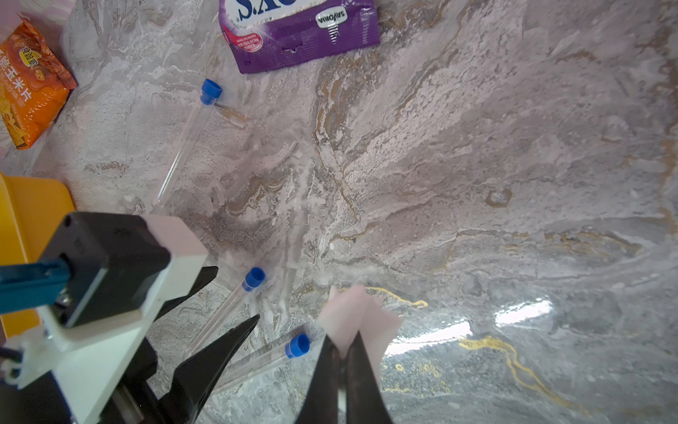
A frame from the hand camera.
<question>depth from camera for pixel (510,21)
(a) 0.144 meters
(b) 0.090 meters</question>
<answer>a</answer>
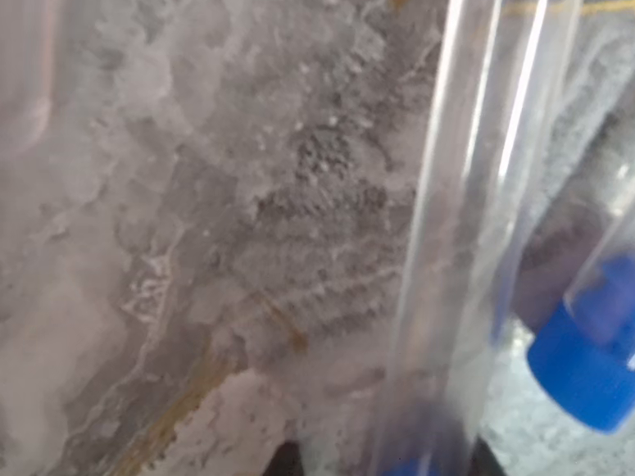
<question>depth from camera for pixel (469,220)
(a) 0.080 meters
(b) 0.127 meters</question>
<answer>a</answer>
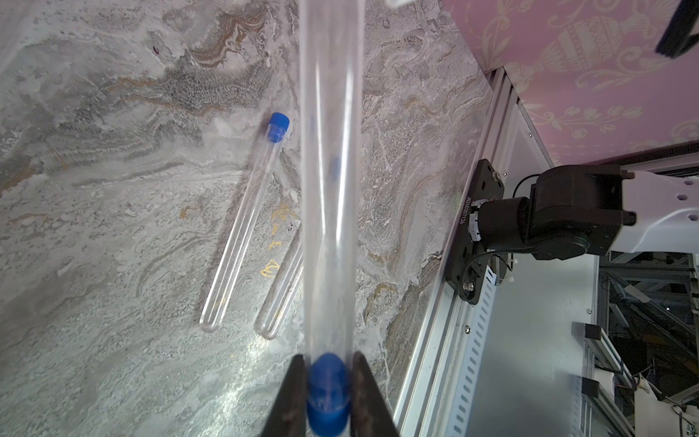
<question>depth from camera for pixel (207,10)
(a) 0.092 meters
(b) 0.062 meters
(c) 0.136 meters
(d) 0.202 meters</question>
<answer>d</answer>
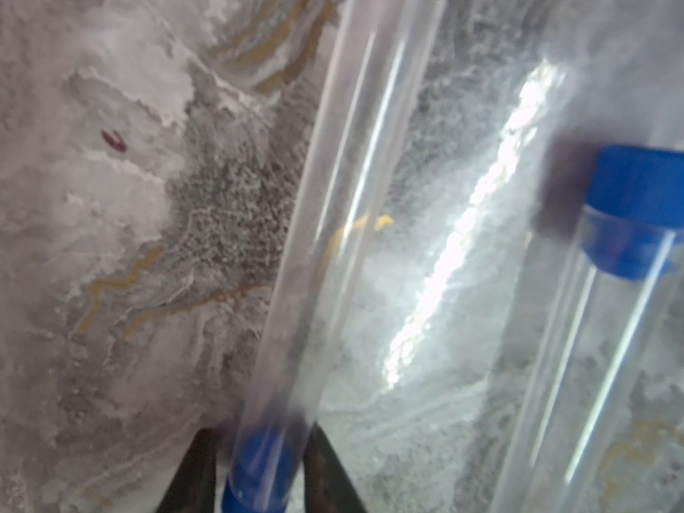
<question>depth from camera for pixel (248,70)
(a) 0.031 meters
(b) 0.064 meters</question>
<answer>b</answer>
